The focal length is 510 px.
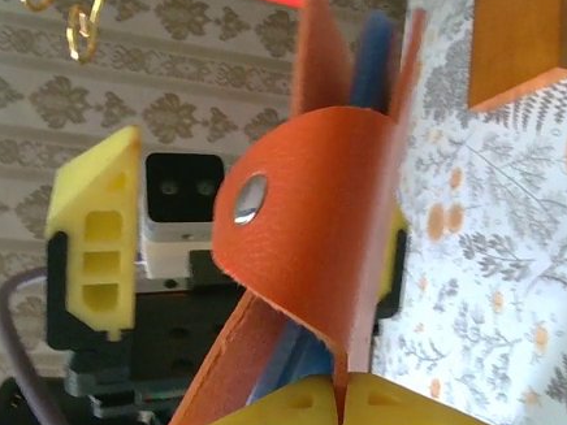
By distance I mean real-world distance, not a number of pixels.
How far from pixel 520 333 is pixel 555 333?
0.124ft

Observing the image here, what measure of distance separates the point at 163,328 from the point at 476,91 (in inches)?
13.38

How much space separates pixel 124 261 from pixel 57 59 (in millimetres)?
601

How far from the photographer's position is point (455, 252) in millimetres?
466

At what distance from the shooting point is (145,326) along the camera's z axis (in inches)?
7.81

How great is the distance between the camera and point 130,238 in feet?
0.538

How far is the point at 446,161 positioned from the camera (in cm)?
50.3

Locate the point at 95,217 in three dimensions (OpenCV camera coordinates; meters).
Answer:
(-0.057, 0.002, 0.161)

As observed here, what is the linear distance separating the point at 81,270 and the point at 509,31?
359 millimetres

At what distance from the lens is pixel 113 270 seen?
16.5 centimetres

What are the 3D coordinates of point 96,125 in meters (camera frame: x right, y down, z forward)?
(-0.240, -0.113, 0.681)

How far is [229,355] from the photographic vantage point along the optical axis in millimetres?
108

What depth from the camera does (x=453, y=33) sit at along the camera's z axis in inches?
20.30

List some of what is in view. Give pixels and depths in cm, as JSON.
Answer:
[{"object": "card holder", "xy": [310, 234], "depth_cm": 8.1}]

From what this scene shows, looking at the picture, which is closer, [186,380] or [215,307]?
[186,380]

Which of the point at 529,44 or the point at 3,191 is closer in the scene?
the point at 529,44

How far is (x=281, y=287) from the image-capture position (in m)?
0.079

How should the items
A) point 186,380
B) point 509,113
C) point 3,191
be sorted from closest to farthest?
point 186,380 → point 509,113 → point 3,191
